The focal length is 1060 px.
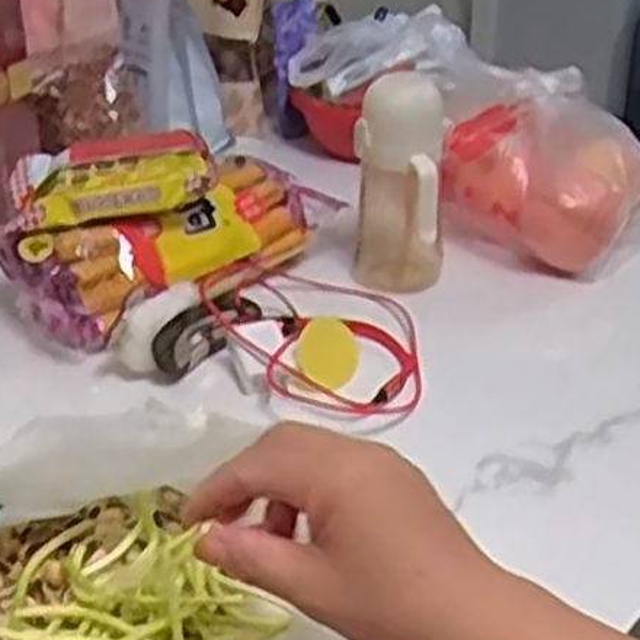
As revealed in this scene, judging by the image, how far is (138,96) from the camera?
1102 mm

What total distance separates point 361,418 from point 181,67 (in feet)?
1.698

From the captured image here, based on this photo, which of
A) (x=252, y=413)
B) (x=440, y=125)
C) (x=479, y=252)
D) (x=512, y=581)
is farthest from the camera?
(x=479, y=252)

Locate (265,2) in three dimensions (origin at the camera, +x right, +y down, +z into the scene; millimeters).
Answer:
(-57, -334, 1122)

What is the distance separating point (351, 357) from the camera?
0.796 m

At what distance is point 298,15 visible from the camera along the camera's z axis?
1159 mm

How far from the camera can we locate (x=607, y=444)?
691 mm

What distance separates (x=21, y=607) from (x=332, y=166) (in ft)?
2.272

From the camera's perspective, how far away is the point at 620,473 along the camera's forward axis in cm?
68.2

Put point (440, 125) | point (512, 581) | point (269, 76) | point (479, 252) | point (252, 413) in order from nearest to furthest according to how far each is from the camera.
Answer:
point (512, 581)
point (252, 413)
point (440, 125)
point (479, 252)
point (269, 76)

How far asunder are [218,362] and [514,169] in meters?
0.300

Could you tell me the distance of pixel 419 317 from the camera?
0.909 m

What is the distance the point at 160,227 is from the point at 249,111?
0.388 m

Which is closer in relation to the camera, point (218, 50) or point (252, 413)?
point (252, 413)

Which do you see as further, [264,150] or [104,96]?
[264,150]

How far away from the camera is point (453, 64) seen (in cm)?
98.2

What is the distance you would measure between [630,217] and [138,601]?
0.562 m

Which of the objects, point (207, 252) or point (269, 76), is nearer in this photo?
point (207, 252)

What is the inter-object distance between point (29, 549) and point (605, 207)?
525mm

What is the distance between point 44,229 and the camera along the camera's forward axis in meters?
0.797

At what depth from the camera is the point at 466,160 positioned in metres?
0.915

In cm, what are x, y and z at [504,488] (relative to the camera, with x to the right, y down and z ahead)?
(11.5, 10.5, 66.0)

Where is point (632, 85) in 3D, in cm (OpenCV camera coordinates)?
(72.9, -54.9, 245.9)
